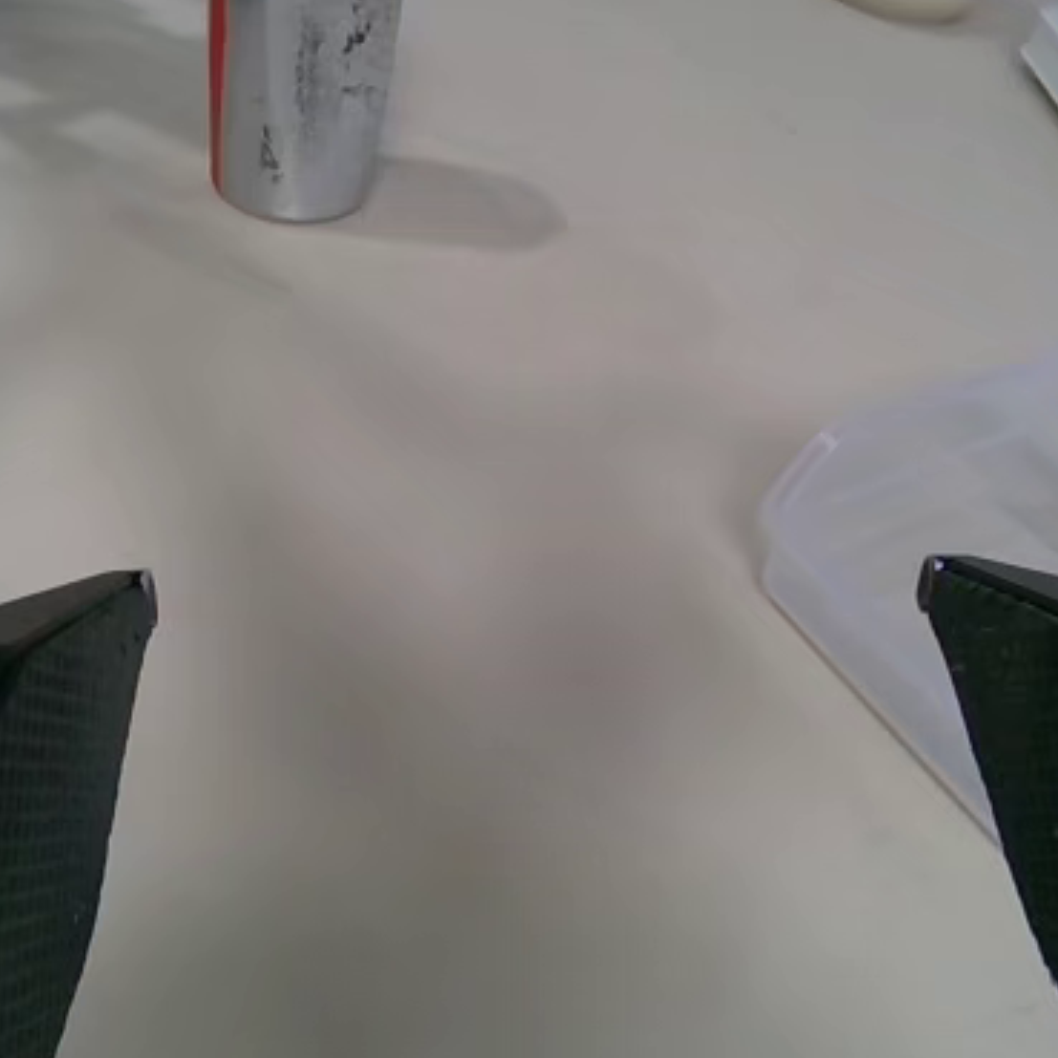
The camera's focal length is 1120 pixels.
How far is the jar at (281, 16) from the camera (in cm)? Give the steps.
Real size ≈ 5.5 cm
Endpoints: (207, 15), (399, 20)
Apparent size = √((399 - 207)² + (20 - 15)²) = 192 px
Distance from the camera = focal length × real size / apparent size = 1120 × 5.5 / 192 = 32.1 cm
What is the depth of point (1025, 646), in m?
0.086
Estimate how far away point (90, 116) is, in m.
0.383
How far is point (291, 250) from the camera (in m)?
0.345
